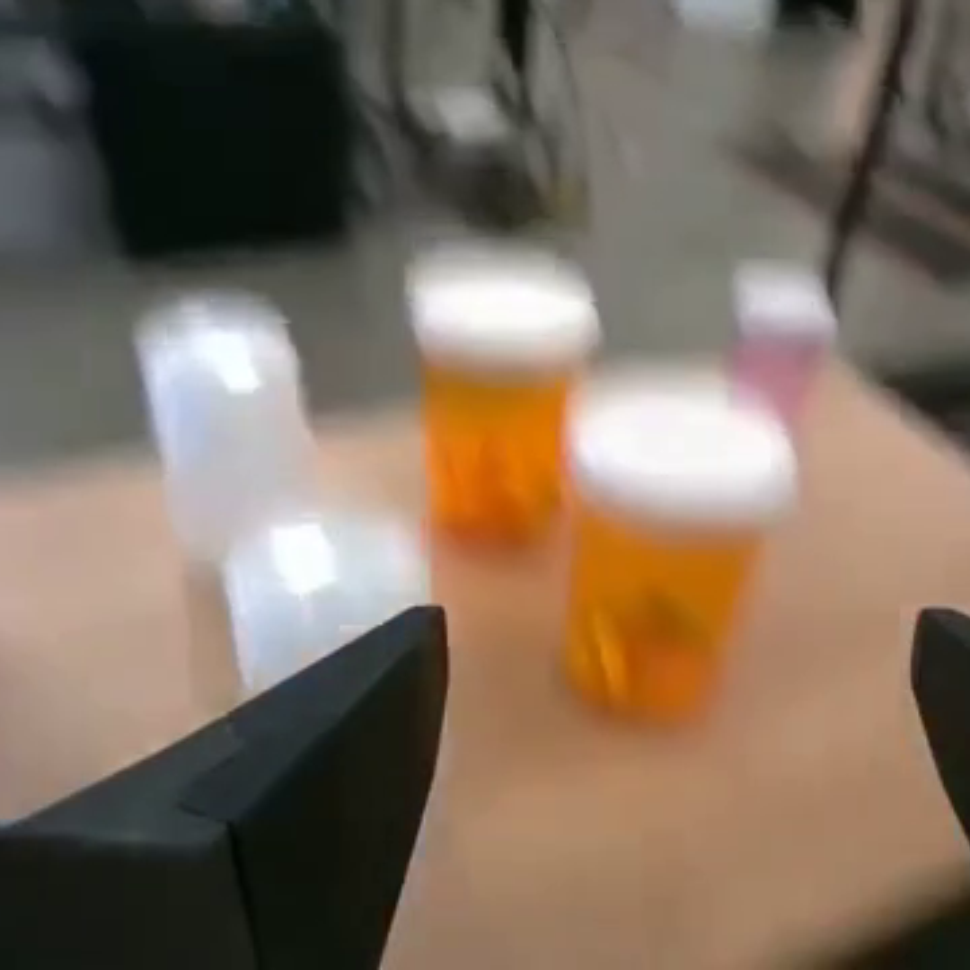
Q1. how much to move the arm left or right and up or down so it lines up with the white bottle near (216, 359)
A1. Left 9.6 cm, up 1.8 cm.

Q2. By how much should the gripper move forward to bring its tips level with the pink bottle near (788, 321)?
A2. About 14.6 cm.

Q3. I'm the arm. In my wrist camera, how far is the pink bottle near (788, 321) above or below where I'm pointing?
A3. Up 1.7 cm.

Q4. How far does the hand have to reach forward to get level with the white bottle near (216, 359)?
A4. About 9.2 cm.

Q5. Does the pink bottle near (788, 321) appear on the right-hand side relative to the gripper? Return a boolean.
A5. True

